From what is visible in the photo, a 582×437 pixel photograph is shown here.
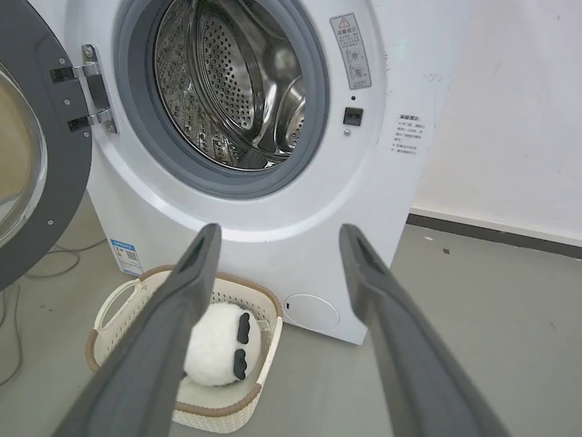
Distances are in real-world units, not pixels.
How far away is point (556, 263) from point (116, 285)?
1.237 metres

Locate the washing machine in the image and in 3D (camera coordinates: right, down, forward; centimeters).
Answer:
(276, 243), at (-2.7, 4.4, 51.9)

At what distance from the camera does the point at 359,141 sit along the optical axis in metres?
0.399

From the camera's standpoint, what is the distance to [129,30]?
0.396 meters

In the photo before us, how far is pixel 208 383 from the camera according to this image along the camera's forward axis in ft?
1.660

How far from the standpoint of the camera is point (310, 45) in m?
0.350

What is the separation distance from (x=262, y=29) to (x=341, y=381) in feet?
2.570

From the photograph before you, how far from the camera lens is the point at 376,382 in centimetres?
58.7

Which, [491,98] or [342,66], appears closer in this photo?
[342,66]

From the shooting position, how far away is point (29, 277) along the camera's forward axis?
74.5 centimetres

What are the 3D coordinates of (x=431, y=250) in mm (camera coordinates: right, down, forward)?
(418, 97, 909)

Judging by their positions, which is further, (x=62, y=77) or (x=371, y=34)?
(x=62, y=77)

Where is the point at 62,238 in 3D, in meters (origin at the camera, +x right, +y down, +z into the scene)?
(-0.715, 0.064, 0.882)

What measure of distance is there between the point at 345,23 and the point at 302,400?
0.599 metres

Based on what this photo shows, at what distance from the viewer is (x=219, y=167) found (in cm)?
54.9

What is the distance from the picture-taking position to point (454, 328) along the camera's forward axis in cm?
69.7

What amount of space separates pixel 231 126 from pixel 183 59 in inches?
8.02

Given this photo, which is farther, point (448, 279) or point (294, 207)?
point (448, 279)
